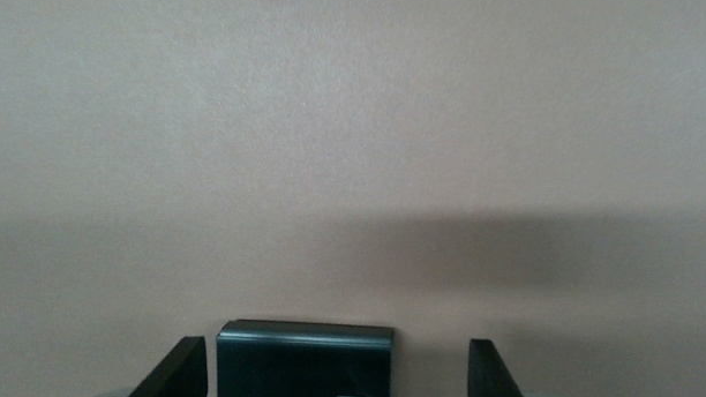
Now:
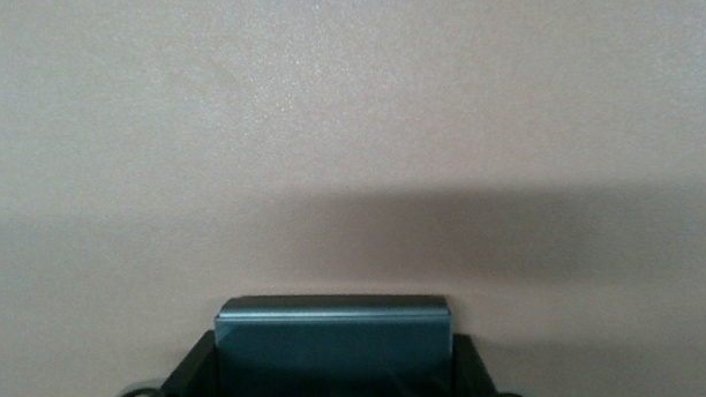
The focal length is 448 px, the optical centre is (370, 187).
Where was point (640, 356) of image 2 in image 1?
[541, 383]
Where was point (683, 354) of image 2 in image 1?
[574, 383]
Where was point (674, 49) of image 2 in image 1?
[571, 150]
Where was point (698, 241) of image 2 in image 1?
[587, 296]
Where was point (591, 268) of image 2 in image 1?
[504, 313]
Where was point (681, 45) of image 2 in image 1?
[576, 148]
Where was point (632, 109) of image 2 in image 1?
[539, 193]
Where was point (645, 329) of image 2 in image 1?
[545, 362]
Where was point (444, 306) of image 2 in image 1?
[388, 337]
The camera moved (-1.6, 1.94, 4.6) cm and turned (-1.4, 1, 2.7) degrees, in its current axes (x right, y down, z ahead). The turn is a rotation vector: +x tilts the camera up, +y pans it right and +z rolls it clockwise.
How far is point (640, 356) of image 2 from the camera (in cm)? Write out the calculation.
Match in image 1: (541, 383)
Lens distortion: small
Without the rotation = (541, 383) rotated by (1.4, -1, -2.7) degrees = (539, 361)
Shift in x = 539 − 640 = -101 px
Pixels from centre = 539 − 370 = 169 px
Depth = (focal length × move right − pixels from centre × move ahead) ÷ shift = (448 × (-1.6) − 169 × 4.6) ÷ (-101) = (-716.8 − 777.4) ÷ (-101) = -1494.2 ÷ (-101) = 14.8 cm
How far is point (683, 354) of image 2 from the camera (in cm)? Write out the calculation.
Match in image 1: (574, 383)
Lens distortion: small
Without the rotation = (574, 383) rotated by (1.4, -1, -2.7) degrees = (571, 359)
Shift in x = 571 − 683 = -112 px
Pixels from centre = 571 − 370 = 201 px
Depth = (focal length × move right − pixels from centre × move ahead) ÷ shift = (448 × (-1.6) − 201 × 4.6) ÷ (-112) = (-716.8 − 924.6) ÷ (-112) = -1641.4 ÷ (-112) = 14.7 cm
